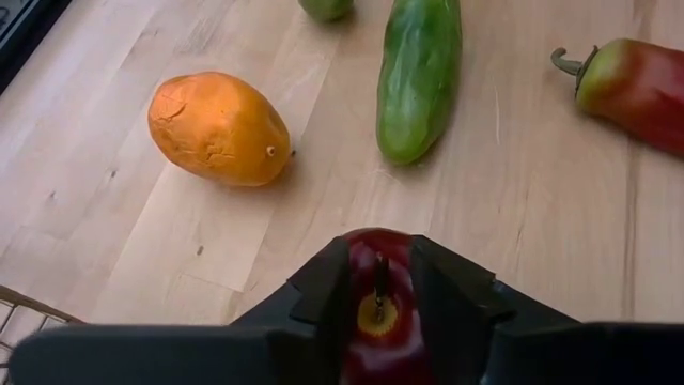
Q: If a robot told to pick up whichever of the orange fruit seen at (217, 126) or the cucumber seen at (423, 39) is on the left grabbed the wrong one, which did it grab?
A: the cucumber
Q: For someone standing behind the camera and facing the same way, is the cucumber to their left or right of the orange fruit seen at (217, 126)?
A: right
